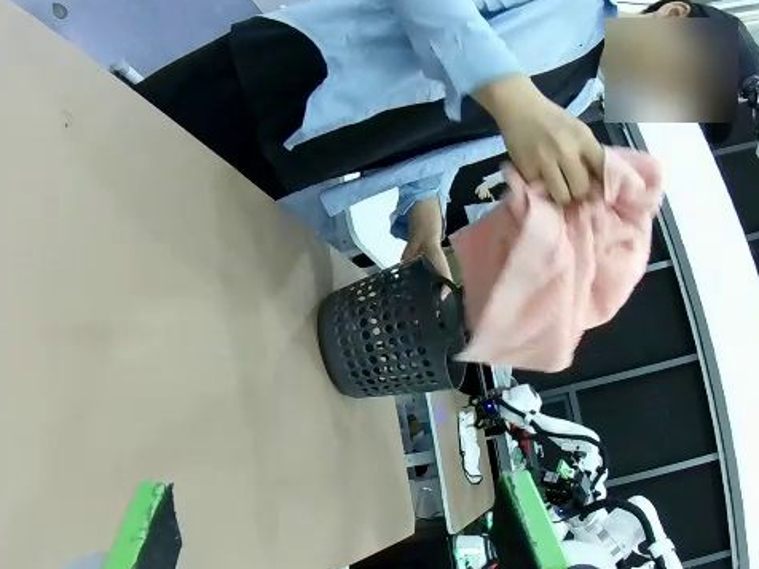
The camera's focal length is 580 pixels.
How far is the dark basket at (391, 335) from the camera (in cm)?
95.3
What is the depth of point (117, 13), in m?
2.023
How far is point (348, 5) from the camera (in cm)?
73.5
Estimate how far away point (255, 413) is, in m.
0.721
